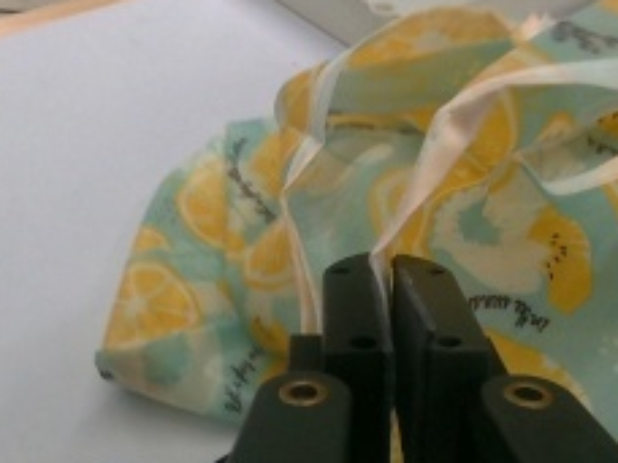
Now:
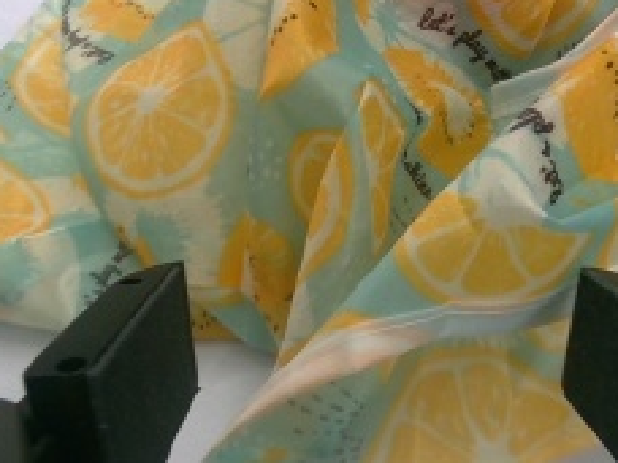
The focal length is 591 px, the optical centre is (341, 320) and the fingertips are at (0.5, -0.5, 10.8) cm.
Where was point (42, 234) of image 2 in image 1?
[196, 330]
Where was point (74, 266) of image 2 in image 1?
[217, 357]
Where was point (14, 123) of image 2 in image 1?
[176, 233]
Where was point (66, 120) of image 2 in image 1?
[215, 234]
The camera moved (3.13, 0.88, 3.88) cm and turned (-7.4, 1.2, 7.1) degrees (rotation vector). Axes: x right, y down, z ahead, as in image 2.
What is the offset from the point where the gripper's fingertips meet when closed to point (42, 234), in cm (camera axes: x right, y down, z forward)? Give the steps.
Match in image 1: (196, 330)
Lens distortion: small
Corrected for the turn = (196, 330) rotated by (7.4, -1.2, -7.1) degrees = (180, 272)
Parallax in x = 180 - 42 = 138 px
Pixels from centre = 180 - 341 = -161 px
Depth = (focal length * move right - pixels from centre * move ahead) / parallax = (591 * 3.13 - (-161) * 3.88) / 138 = (1849.83 - (-624.68)) / 138 = 2474.51 / 138 = 17.9 cm
Right of the camera = (x - centre x) * depth / focal length = (42 - 341) * 17.9 / 591 = -9.1 cm
Down from the camera = (y - centre y) * depth / focal length = (234 - 320) * 17.9 / 591 = -2.6 cm
From the fingertips = (right, down, depth) - fingertips = (-9.1, -2.6, 17.9) - (0.5, -0.5, 10.8) = (-9.6, -2.1, 7.1) cm
Between the fingers? no
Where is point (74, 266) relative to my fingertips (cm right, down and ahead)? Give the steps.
Match in image 1: (217, 357)
Lens distortion: small
Corrected for the turn = (217, 357) rotated by (7.4, -1.2, -7.1) degrees = (205, 297)
Parallax in x = 205 - 74 = 131 px
Pixels from centre = 205 - 341 = -136 px
Depth = (focal length * move right - pixels from centre * move ahead) / parallax = (591 * 3.13 - (-136) * 3.88) / 131 = (1849.83 - (-527.68)) / 131 = 2377.51 / 131 = 18.1 cm
Right of the camera = (x - centre x) * depth / focal length = (74 - 341) * 18.1 / 591 = -8.2 cm
Down from the camera = (y - centre y) * depth / focal length = (266 - 320) * 18.1 / 591 = -1.7 cm
From the fingertips = (right, down, depth) - fingertips = (-8.2, -1.7, 18.1) - (0.5, -0.5, 10.8) = (-8.7, -1.2, 7.3) cm
Between the fingers? no
